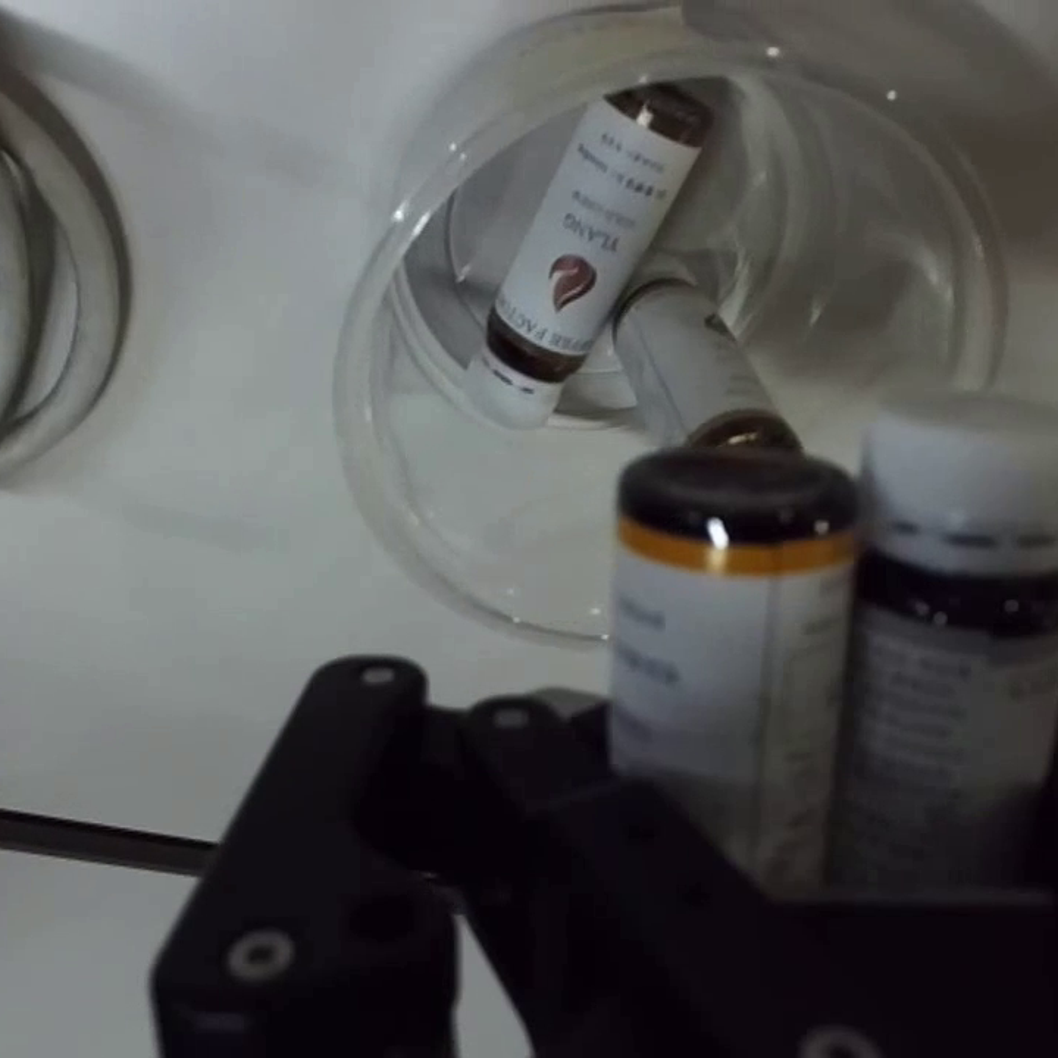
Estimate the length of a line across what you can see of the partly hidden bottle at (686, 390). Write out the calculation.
True size ≈ 2.3 cm
Endpoints: (642, 417), (745, 355)
Apparent size = √((745 - 642)² + (417 - 355)²) = 120 px
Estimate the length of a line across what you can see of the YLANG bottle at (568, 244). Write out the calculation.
True size ≈ 2.3 cm
Endpoints: (531, 225), (629, 277)
Apparent size = √((629 - 531)² + (277 - 225)²) = 111 px
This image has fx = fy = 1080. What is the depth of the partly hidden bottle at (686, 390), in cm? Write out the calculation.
Distance = focal length × true size / apparent size = 1080 × 2.3 / 120 = 20.7 cm
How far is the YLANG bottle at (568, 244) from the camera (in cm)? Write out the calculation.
Distance = focal length × true size / apparent size = 1080 × 2.3 / 111 = 22.4 cm
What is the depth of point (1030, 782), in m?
0.106
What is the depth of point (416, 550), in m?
0.290
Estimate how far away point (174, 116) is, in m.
0.214
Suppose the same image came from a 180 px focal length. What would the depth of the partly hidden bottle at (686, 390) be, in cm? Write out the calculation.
Distance = focal length × true size / apparent size = 180 × 2.3 / 120 = 3.4 cm
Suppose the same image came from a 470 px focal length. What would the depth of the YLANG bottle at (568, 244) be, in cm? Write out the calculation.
Distance = focal length × true size / apparent size = 470 × 2.3 / 111 = 9.7 cm
